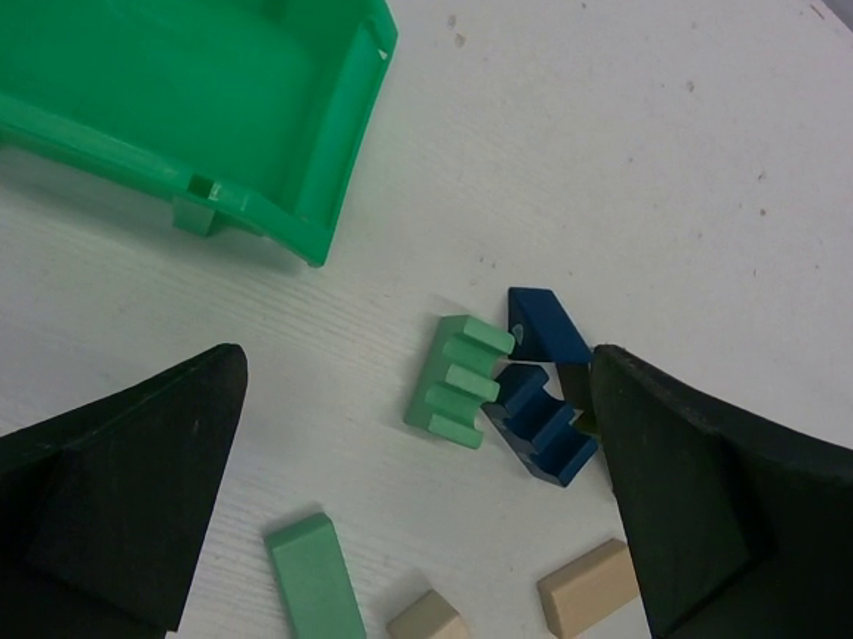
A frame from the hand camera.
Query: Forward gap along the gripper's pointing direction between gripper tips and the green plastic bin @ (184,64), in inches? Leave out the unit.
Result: 6.7
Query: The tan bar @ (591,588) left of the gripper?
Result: No
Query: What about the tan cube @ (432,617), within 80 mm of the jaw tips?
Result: No
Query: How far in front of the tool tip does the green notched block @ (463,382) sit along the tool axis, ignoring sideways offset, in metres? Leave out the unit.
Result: 0.071
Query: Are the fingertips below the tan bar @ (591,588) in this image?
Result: No
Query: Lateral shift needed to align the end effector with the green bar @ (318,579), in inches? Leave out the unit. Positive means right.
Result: -1.9
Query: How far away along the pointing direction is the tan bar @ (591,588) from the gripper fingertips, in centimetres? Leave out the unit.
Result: 0.7
